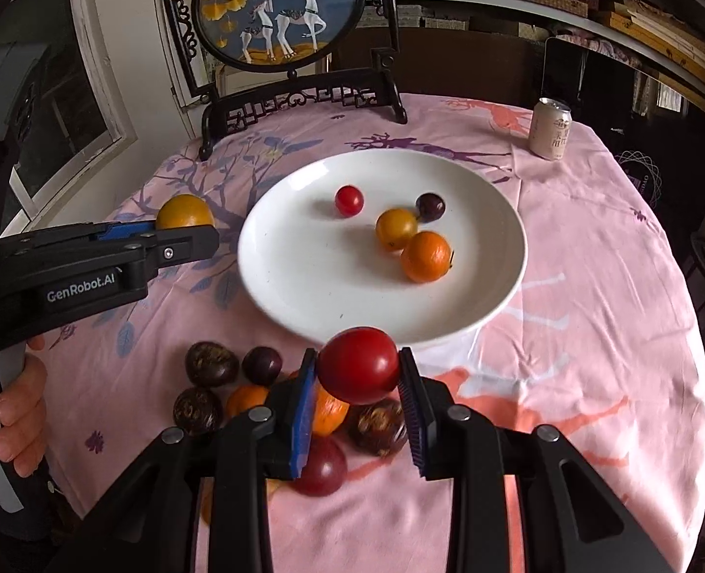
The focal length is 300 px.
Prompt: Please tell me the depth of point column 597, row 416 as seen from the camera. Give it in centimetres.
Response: Around 14.6 centimetres.

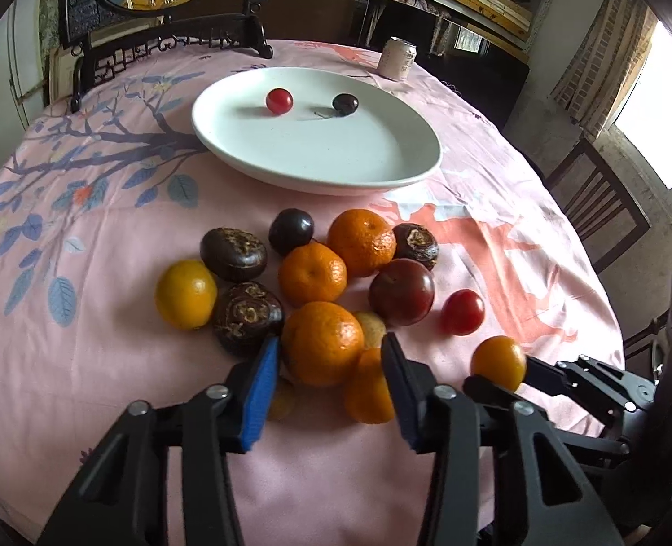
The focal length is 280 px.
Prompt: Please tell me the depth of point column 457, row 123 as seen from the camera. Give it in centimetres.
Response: Around 37.2 centimetres.

